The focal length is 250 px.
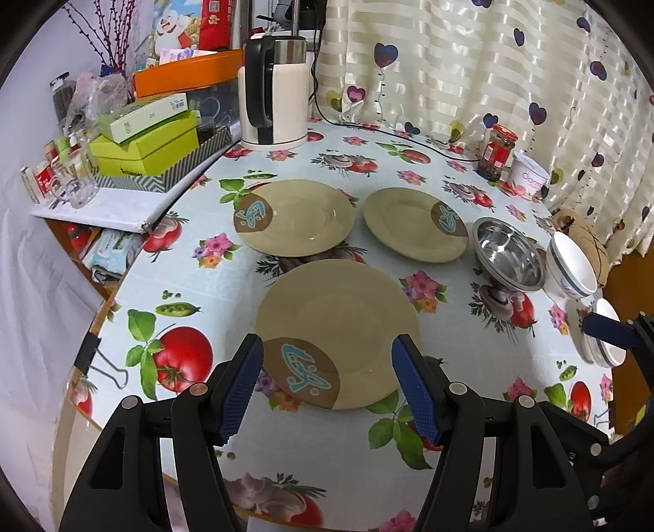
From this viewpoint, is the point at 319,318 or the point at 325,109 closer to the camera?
the point at 319,318

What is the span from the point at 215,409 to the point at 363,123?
69.5 cm

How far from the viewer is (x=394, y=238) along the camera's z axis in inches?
11.60

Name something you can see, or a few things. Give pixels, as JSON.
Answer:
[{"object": "binder clip", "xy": [102, 364]}]

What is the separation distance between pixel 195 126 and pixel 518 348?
0.638m

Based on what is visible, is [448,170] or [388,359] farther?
[448,170]

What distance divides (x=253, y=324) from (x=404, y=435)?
169 millimetres

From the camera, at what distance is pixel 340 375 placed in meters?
0.200

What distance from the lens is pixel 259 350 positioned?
11.3 cm

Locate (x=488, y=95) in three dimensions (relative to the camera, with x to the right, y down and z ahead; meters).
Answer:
(0.399, -0.440, 0.398)

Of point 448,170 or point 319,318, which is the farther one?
point 448,170

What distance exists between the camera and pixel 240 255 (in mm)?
277

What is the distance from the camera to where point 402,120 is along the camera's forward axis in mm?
547

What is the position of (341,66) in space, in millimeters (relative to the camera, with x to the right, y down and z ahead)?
(36, -468, 423)

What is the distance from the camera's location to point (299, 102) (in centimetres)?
39.5

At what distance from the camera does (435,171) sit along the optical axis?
450mm

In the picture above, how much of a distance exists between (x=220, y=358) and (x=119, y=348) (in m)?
0.125

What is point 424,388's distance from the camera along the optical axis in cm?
7.7
